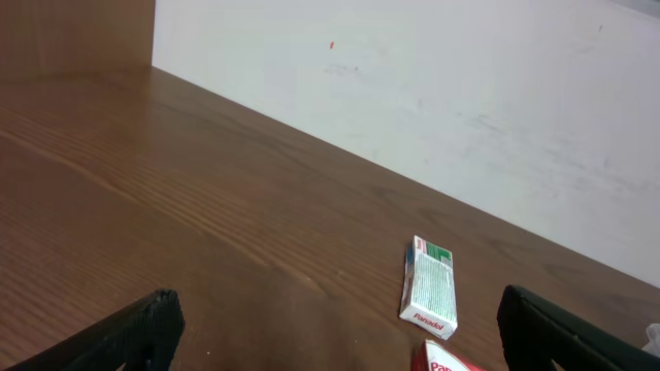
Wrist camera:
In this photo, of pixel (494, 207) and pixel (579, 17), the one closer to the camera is pixel (579, 17).
